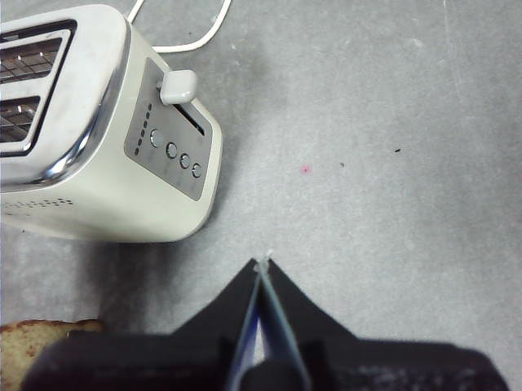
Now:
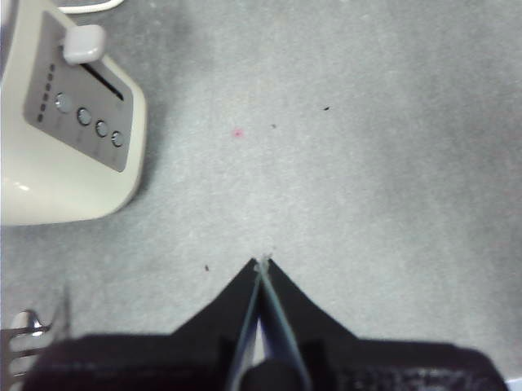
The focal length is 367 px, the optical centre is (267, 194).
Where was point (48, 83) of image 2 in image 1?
[145, 120]
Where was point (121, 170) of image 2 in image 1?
[197, 199]
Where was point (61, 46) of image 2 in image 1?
[159, 88]
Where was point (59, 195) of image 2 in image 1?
[143, 220]
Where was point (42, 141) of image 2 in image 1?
[136, 172]
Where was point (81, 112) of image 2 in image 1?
[170, 146]
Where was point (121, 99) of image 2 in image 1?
[203, 134]
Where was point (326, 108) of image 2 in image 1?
[397, 150]
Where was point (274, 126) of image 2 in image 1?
[342, 165]
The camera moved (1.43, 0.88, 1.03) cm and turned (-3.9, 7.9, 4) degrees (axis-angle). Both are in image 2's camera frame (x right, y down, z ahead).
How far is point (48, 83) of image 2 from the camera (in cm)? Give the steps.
Same point in image 1: (145, 120)
Lens distortion: small
Without the rotation = (145, 120) rotated by (3.9, -7.9, -4) degrees = (77, 100)
Shift in x = 77 − 48 = 29 px
Pixels from centre = 77 − 267 = -190 px
Depth = (focal length × move right − pixels from centre × move ahead) / shift = (367 × 1.43 − (-190) × 1.03) / 29 = (524.81 − (-195.7)) / 29 = 720.51 / 29 = 24.8 cm
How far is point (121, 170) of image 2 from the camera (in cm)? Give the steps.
Same point in image 1: (197, 199)
Lens distortion: small
Without the rotation = (197, 199) rotated by (3.9, -7.9, -4) degrees = (142, 181)
Shift in x = 142 − 121 = 21 px
Pixels from centre = 142 − 267 = -125 px
Depth = (focal length × move right − pixels from centre × move ahead) / shift = (367 × 1.43 − (-125) × 1.03) / 21 = (524.81 − (-128.75)) / 21 = 653.56 / 21 = 31.1 cm
